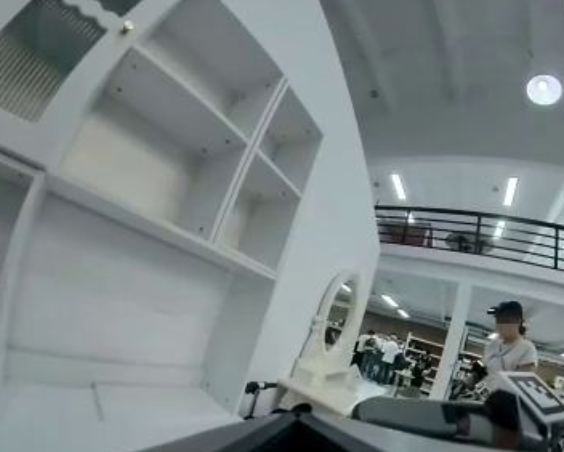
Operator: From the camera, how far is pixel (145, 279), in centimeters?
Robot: I'd say 70.1 cm.
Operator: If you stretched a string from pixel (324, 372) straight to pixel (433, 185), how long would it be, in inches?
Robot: Best guess: 208.3 in.
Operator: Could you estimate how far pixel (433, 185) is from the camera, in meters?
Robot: 5.100 m or so.
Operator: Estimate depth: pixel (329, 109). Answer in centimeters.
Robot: Roughly 148.5 cm.
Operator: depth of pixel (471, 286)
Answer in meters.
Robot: I'd say 2.909 m.
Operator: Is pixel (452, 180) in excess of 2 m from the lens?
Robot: yep
